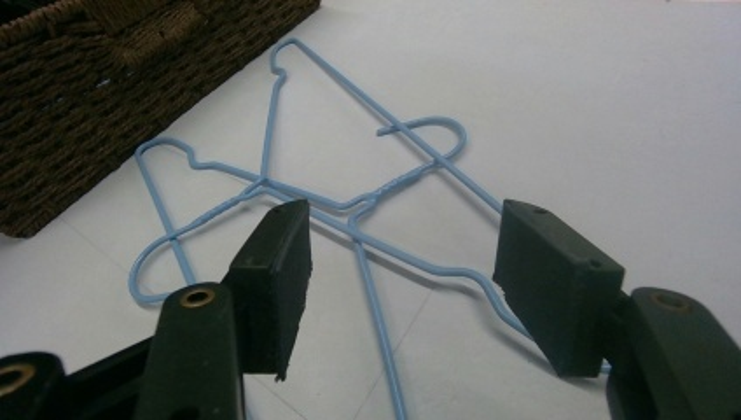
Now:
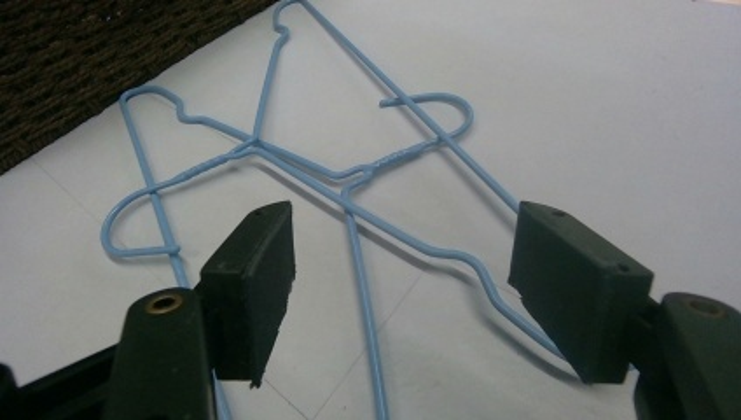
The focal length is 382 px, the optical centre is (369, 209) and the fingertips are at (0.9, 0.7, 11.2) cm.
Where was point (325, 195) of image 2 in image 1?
[333, 226]
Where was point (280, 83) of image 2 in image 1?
[282, 122]
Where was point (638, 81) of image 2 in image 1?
[622, 85]
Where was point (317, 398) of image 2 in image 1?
out of view
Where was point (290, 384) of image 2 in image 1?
[315, 410]
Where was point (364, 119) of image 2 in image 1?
[363, 150]
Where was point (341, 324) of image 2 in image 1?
[359, 348]
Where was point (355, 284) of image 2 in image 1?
[369, 308]
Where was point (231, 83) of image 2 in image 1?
[236, 127]
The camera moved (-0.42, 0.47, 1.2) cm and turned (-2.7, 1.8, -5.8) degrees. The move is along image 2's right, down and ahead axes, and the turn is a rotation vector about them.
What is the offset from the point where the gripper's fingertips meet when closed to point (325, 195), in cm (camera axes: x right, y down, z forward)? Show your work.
Match in image 1: (333, 226)
Lens distortion: small
Without the rotation = (333, 226) rotated by (2.7, -1.8, 5.8) degrees = (320, 204)
Disparity in y = 204 - 195 = 9 px, too small to triangulate
Depth by eye ≈ 20.9 cm
Right of the camera = (x - centre x) * depth / focal length = (325 - 369) * 20.9 / 382 = -2.4 cm
Down from the camera = (y - centre y) * depth / focal length = (195 - 209) * 20.9 / 382 = -0.8 cm
From the fingertips = (right, down, depth) - fingertips = (-2.4, -0.8, 20.9) - (0.9, 0.7, 11.2) = (-3.3, -1.5, 9.7) cm
Would the fingertips close on that exact spot? no
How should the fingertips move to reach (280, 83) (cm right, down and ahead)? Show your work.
Match in image 1: (282, 122)
Lens distortion: small, but the shift is too small to rely on once the turn is undone
Depth by eye ≈ 29.1 cm
Right of the camera = (x - centre x) * depth / focal length = (280 - 369) * 29.1 / 382 = -6.8 cm
Down from the camera = (y - centre y) * depth / focal length = (83 - 209) * 29.1 / 382 = -9.6 cm
From the fingertips = (right, down, depth) - fingertips = (-6.8, -9.6, 29.1) - (0.9, 0.7, 11.2) = (-7.7, -10.3, 17.9) cm
Would the fingertips close on that exact spot? no
